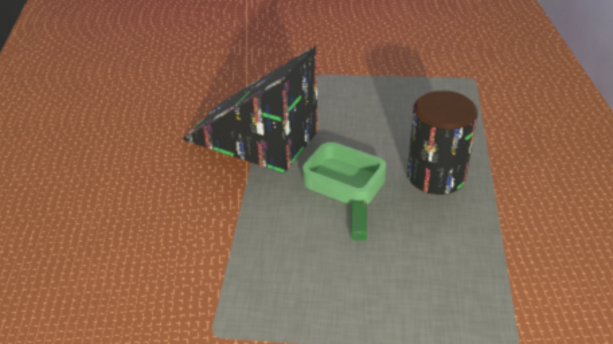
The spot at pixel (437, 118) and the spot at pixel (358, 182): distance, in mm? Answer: 138mm
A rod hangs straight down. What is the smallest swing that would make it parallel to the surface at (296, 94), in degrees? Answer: 0°
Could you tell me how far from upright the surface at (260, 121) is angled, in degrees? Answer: 0°
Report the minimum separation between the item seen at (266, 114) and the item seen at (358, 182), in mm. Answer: 29mm
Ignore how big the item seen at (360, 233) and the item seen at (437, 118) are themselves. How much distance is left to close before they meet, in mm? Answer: 71mm
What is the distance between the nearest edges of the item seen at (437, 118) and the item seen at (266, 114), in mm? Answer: 141mm
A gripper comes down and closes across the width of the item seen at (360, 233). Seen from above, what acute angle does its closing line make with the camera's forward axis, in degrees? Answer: 87°
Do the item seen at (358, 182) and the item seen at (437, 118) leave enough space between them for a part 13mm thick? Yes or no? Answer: yes
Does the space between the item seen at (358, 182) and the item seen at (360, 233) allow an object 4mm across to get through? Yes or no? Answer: yes
